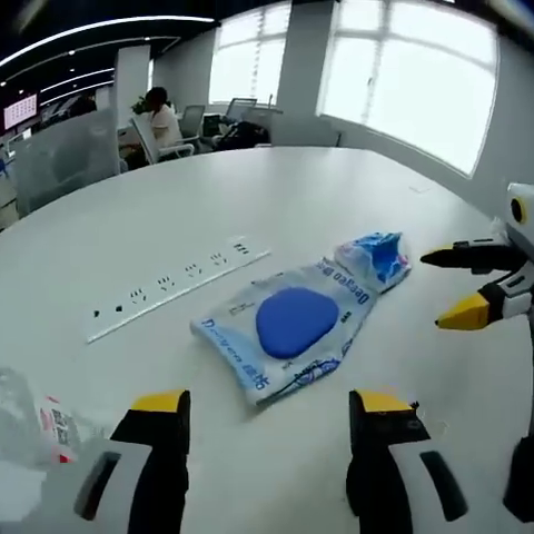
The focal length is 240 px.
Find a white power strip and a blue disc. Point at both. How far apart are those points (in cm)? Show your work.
White power strip: pixel (238, 253), depth ≈ 36.6 cm
Blue disc: pixel (295, 317), depth ≈ 27.0 cm
Offset across the image ≈ 11.9 cm
Depth offset = 36.6 - 27.0 = 9.6 cm
Straight-line distance = √(offset across the image² + depth offset²) = √(11.9² + 9.6²) = 15.3 cm
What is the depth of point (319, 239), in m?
0.421
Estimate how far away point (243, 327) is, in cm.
25.0
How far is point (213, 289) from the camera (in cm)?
30.6
